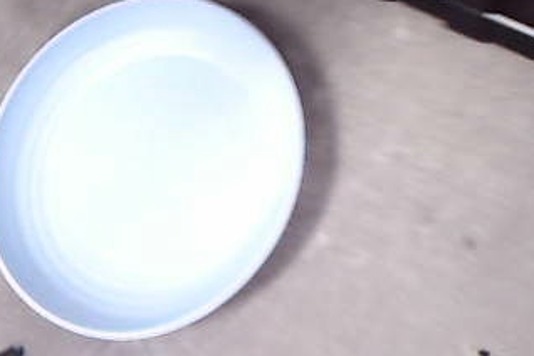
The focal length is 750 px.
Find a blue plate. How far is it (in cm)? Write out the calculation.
Location: (143, 165)
Edges: (63, 326), (222, 8)
Size in pixels = sqrt((222 - 63)^2 + (326 - 8)^2) = 356 px
True size ≈ 19.7 cm
Depth = focal length * true size / size in pixels = 750 * 19.7 / 356 = 41.5 cm
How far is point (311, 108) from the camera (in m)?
0.423
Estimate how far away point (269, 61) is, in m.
0.411
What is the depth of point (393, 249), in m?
0.389
